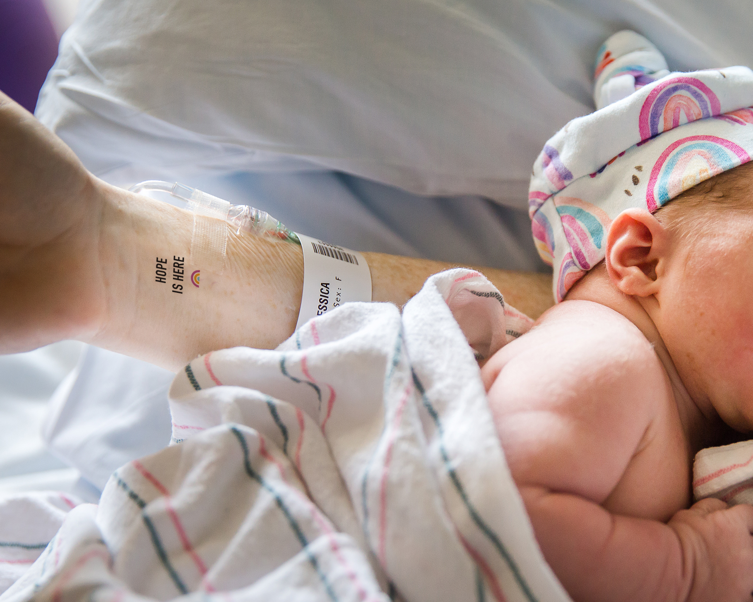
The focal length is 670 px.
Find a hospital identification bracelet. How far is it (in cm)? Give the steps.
Location: (330, 278)
Edge pixels: (297, 329), (343, 248)
Span in pixels = sqrt((343 - 297)^2 + (329 - 248)^2) = 93 px
Actual span ≈ 3.6 cm
Distance = focal length * actual span / span in pixels = 670 * 3.6 / 93 = 25.9 cm
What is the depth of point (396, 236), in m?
0.309
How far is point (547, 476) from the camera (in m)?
0.182
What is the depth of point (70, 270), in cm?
22.7
